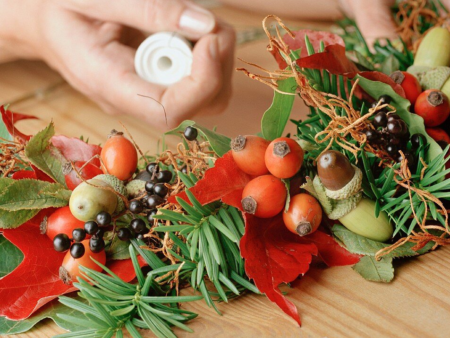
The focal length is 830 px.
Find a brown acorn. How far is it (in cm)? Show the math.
Location: (335, 170)
Endpoints: (326, 151), (341, 187)
Apparent size = √((341 - 326)² + (187 - 151)²) = 39 px
Real size ≈ 1.4 cm
Depth = focal length · real size / apparent size = 830 · 1.4 / 39 = 29.8 cm
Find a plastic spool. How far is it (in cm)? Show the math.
Location: (164, 58)
Endpoints: (134, 65), (191, 52)
Apparent size = √((191 - 134)² + (65 - 52)²) = 58 px
Real size ≈ 2.9 cm
Depth = focal length · real size / apparent size = 830 · 2.9 / 58 = 41.5 cm
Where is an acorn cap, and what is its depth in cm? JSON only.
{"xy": [435, 77], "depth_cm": 33.7}
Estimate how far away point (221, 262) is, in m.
0.30
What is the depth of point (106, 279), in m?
0.30
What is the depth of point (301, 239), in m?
0.31
